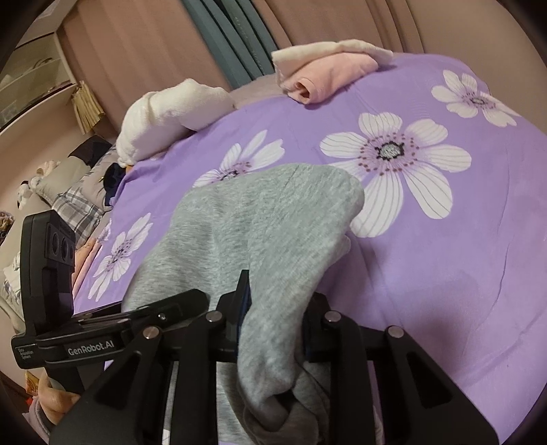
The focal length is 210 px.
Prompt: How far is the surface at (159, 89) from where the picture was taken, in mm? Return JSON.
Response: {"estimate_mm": 1072}

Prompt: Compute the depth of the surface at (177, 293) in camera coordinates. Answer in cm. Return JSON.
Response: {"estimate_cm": 13.7}

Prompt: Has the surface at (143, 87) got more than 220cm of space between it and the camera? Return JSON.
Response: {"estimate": false}

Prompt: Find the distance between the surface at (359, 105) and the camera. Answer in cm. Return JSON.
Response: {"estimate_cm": 34.0}

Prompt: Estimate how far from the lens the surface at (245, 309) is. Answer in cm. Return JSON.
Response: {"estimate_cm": 8.7}

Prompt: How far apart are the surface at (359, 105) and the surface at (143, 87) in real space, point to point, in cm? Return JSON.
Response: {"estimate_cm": 149.6}

